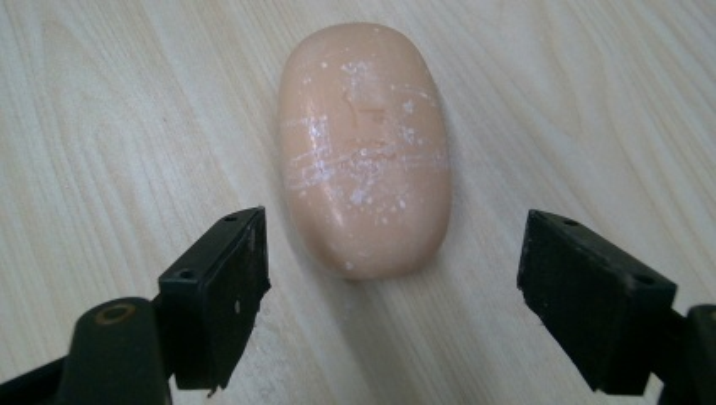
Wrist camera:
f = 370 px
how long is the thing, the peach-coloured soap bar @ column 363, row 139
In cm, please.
It comes to about 8.9 centimetres.
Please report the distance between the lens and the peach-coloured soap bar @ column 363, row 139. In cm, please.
About 11.9 centimetres.
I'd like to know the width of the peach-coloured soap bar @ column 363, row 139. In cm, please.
Something like 5.5 centimetres.
